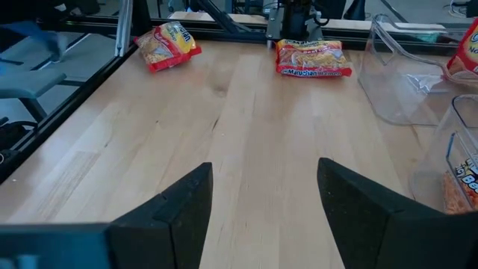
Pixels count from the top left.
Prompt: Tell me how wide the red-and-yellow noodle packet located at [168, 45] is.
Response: The red-and-yellow noodle packet located at [168, 45]: about 9.8 cm.

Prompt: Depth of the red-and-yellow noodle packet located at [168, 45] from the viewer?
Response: Depth: 46.3 cm.

